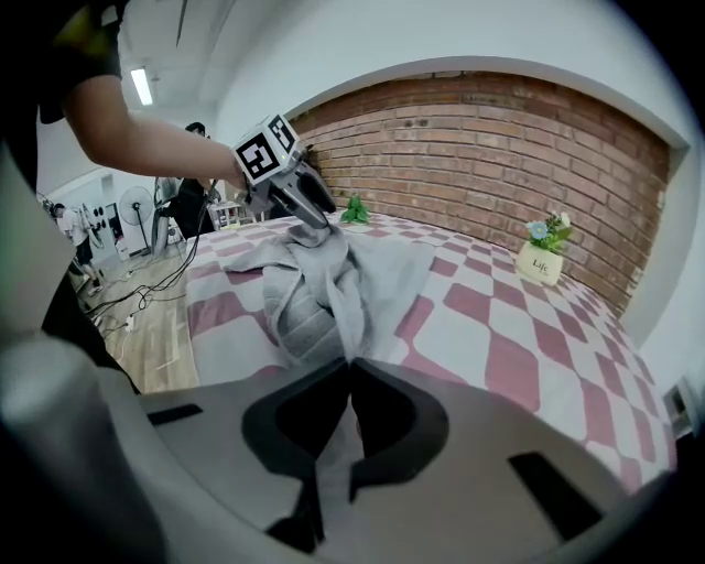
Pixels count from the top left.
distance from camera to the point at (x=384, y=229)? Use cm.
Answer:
53.0 cm.
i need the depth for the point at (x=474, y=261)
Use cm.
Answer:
34.5 cm.
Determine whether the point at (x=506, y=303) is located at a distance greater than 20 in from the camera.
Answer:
No.
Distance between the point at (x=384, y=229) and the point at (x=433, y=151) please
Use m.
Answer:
0.438 m.
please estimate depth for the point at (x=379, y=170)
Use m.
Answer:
0.753 m.
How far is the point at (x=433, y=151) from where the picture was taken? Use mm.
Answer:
557 mm.
